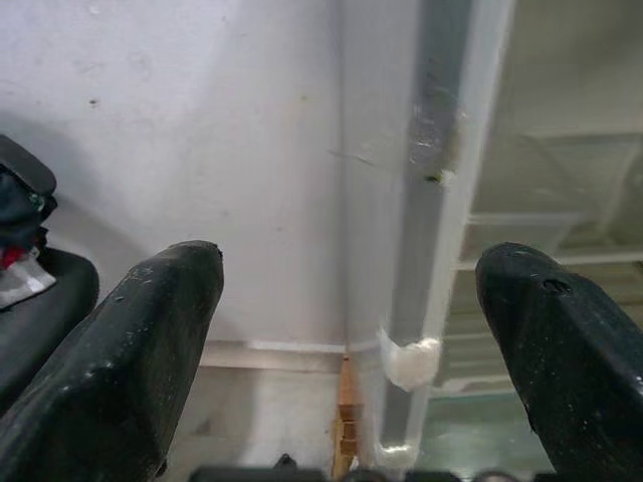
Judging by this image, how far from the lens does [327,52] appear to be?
22.38 inches

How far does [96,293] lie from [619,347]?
698 millimetres

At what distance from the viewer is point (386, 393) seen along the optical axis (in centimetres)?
27.0

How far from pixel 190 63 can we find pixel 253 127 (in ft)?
0.412

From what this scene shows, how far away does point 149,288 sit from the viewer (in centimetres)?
7.0

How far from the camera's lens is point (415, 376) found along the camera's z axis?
258mm

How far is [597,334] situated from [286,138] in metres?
0.623

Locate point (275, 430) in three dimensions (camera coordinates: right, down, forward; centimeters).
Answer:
(-10.5, 40.4, 87.1)

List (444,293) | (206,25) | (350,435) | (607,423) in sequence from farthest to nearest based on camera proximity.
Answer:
(350,435) → (206,25) → (444,293) → (607,423)

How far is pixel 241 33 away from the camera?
563 mm

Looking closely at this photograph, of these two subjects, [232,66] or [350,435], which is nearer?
[232,66]

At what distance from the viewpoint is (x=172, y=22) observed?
0.562 m

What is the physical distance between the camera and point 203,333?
3.59 inches

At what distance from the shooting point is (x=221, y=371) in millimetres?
987

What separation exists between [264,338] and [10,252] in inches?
20.97

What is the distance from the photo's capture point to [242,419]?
2.925 feet

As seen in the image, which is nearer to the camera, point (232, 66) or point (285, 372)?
point (232, 66)

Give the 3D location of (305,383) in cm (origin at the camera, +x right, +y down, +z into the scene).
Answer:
(-4.5, 33.0, 95.0)

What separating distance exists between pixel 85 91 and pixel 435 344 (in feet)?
2.130

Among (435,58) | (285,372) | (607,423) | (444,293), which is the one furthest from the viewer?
(285,372)

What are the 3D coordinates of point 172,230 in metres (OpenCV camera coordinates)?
(-0.293, -0.020, 0.784)

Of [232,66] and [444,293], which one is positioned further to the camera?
[232,66]

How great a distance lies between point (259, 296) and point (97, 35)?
0.533m
